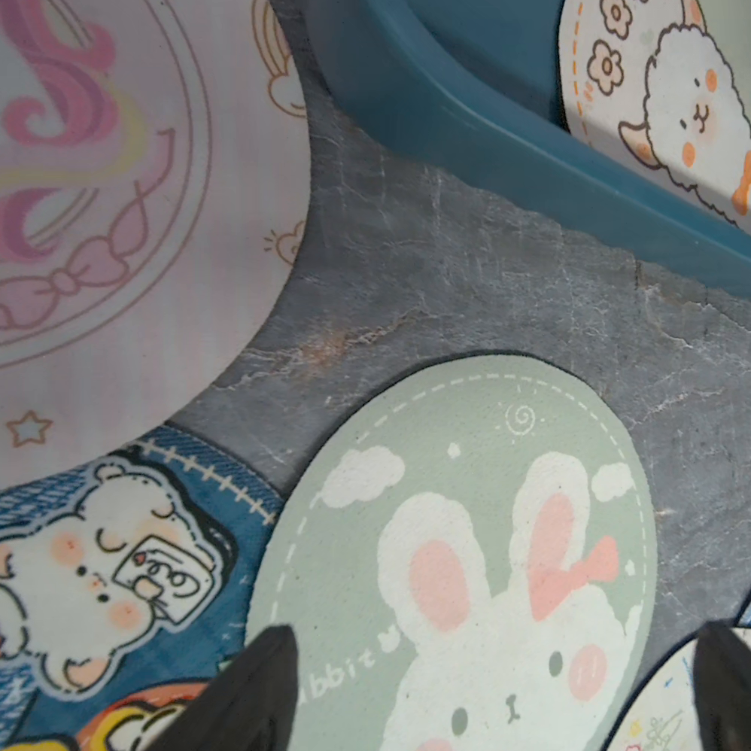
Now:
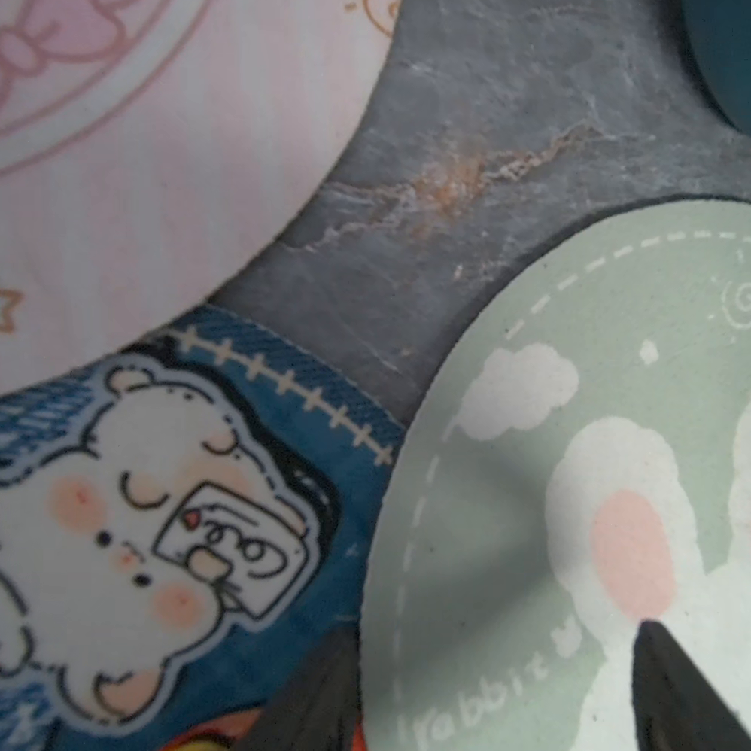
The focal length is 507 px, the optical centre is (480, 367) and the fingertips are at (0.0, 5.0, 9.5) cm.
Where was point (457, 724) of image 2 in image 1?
[308, 695]
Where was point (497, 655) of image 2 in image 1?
[339, 649]
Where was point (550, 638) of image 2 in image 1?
[377, 639]
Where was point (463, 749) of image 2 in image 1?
[311, 714]
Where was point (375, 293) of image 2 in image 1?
[272, 414]
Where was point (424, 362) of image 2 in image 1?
[301, 457]
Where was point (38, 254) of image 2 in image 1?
[64, 398]
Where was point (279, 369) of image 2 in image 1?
[205, 464]
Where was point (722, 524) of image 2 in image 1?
[503, 563]
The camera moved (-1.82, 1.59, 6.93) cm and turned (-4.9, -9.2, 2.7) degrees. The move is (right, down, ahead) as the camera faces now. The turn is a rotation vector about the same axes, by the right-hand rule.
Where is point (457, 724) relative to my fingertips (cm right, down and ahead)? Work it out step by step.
Same point in image 1: (308, 695)
Lens distortion: small, but non-square pixels can throw off triangulation
Estimated depth ~ 10.6 cm
Right of the camera ~ -0.5 cm
Down from the camera ~ 7.0 cm
From the fingertips = (right, down, depth) - fingertips = (-0.5, 7.0, 10.6) - (0.0, 5.0, 9.5) = (-0.5, 2.0, 1.1) cm
Between the fingers? no
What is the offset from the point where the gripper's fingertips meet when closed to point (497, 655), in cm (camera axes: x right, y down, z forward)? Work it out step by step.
Same point in image 1: (339, 649)
Lens distortion: small, but non-square pixels can throw off triangulation
Estimated depth ~ 10.9 cm
Right of the camera ~ 0.4 cm
Down from the camera ~ 5.8 cm
From the fingertips = (right, down, depth) - fingertips = (0.4, 5.8, 10.9) - (0.0, 5.0, 9.5) = (0.4, 0.8, 1.4) cm
Between the fingers? maybe
